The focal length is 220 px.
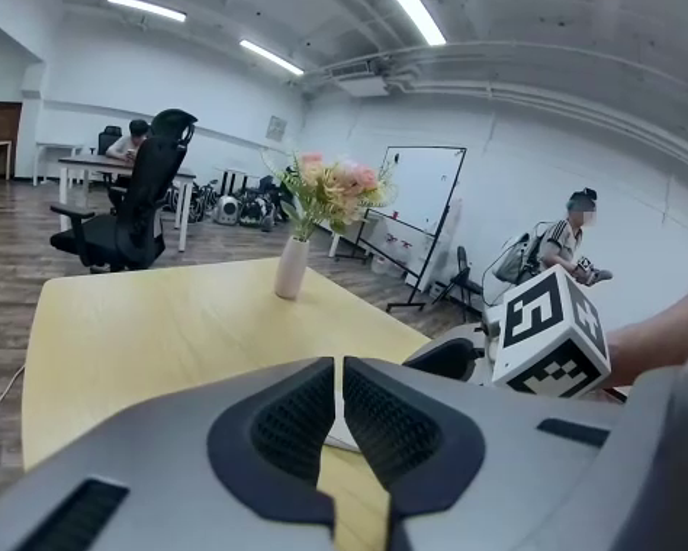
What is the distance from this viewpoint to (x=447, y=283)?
117.67 inches

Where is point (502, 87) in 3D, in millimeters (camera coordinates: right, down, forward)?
(2024, -2280, 1823)

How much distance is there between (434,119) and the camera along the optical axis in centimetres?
291.7

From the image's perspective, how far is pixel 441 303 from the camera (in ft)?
9.689

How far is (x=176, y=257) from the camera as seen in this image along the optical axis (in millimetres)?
1786

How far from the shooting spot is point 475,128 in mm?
2565

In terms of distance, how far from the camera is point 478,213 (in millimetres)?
2700

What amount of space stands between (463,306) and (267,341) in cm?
302.5

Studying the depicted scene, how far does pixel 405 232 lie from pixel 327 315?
307.0 cm

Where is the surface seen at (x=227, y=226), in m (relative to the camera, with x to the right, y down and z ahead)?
(-1.743, -0.700, 2.992)

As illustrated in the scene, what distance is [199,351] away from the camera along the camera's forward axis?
0.267m

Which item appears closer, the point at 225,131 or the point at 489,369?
the point at 489,369

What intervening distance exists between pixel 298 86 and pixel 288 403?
622.6 cm

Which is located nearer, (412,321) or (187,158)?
(412,321)

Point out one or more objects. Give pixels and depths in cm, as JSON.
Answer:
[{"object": "case", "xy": [340, 434], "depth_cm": 22.2}]

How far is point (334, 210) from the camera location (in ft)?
1.109

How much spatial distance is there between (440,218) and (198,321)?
220.4 cm

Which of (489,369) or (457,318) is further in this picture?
(457,318)
